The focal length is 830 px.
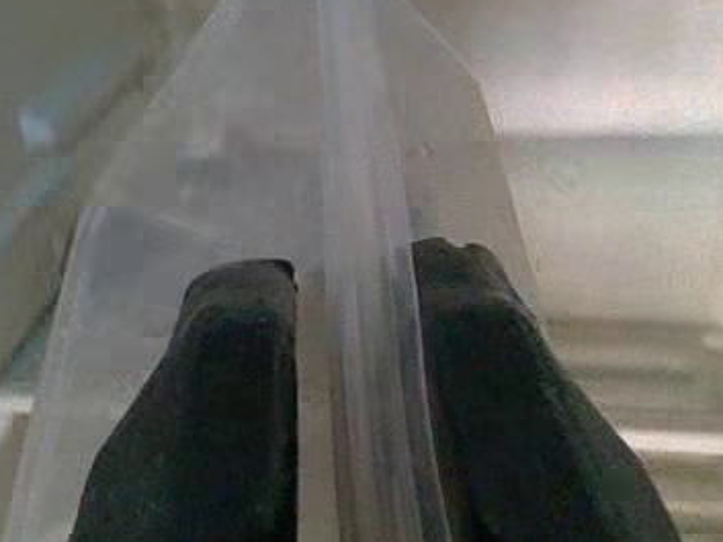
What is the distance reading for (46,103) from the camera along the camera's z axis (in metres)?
0.33

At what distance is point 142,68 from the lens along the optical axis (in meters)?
0.42

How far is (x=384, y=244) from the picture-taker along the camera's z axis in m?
0.09

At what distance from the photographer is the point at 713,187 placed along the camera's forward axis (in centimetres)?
47.3

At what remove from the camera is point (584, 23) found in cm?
43.7

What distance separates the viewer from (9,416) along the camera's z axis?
1.025ft

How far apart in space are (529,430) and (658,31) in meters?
0.42

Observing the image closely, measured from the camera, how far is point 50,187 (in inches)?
13.27

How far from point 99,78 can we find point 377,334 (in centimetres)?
33.9

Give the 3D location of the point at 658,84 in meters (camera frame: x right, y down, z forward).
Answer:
(0.155, -0.099, 0.450)

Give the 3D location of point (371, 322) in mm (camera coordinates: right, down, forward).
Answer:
(1, 5, 81)

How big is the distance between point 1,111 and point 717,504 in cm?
37.9

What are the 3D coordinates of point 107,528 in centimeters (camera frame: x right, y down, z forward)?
(-1.9, 1.9, 6.1)

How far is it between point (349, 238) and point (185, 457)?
0.110 feet

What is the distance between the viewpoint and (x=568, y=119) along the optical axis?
46.3 cm

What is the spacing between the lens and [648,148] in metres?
0.47

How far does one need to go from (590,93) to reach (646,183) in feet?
0.20
